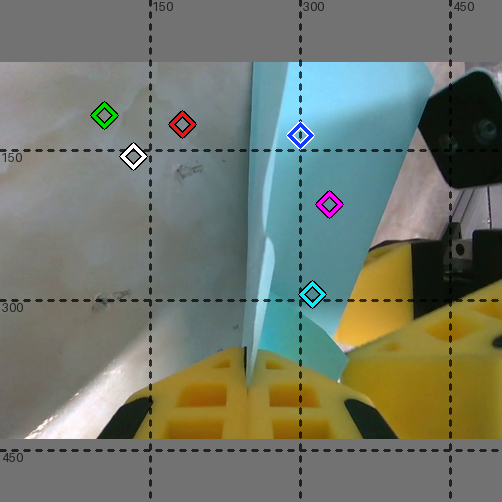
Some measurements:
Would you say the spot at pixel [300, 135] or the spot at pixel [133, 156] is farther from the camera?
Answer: The spot at pixel [300, 135].
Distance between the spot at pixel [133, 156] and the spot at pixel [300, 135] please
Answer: 7.7 centimeters.
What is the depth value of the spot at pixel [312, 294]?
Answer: 13.8 centimeters.
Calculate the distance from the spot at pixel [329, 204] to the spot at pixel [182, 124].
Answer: 7.3 centimeters.
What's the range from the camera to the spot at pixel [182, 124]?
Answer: 11.6 centimeters.
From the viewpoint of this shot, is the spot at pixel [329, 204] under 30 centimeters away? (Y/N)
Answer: Y.
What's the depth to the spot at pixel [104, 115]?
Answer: 9.7 centimeters.
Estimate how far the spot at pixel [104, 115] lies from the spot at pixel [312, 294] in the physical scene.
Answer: 10.5 centimeters.
